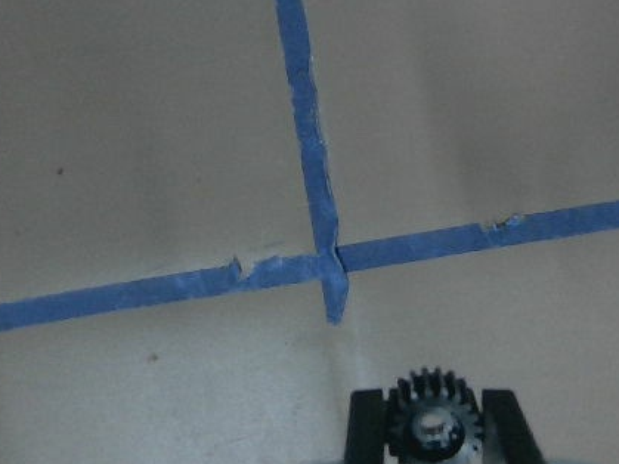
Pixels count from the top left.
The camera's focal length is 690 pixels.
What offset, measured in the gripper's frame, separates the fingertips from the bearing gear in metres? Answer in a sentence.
The move that takes the tool tip to the bearing gear, in its own frame, is 0.000 meters right, 0.003 meters up and 0.001 meters forward.
